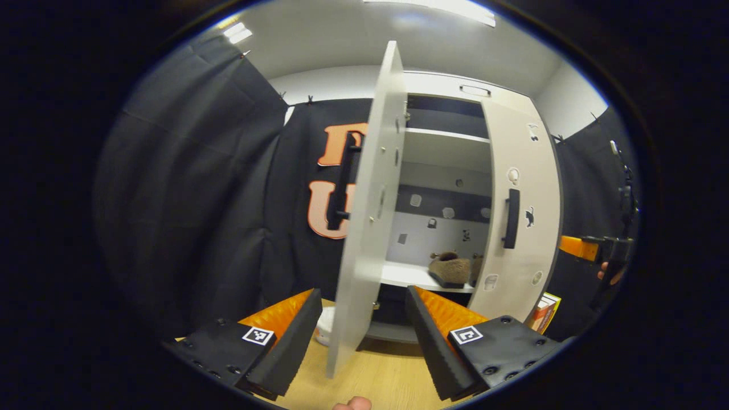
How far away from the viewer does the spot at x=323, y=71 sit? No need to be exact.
Approximately 1142 millimeters
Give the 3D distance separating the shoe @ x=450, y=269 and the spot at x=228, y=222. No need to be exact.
Approximately 933 millimeters
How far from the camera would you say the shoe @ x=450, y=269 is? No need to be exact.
Approximately 395 millimeters
